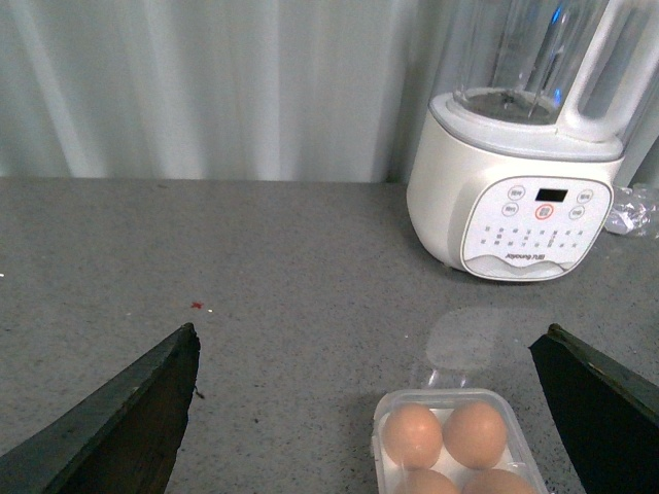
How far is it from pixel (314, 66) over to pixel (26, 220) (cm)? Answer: About 45.4 centimeters apart.
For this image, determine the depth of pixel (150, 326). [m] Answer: 0.413 meters or so.
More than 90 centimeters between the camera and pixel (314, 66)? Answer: no
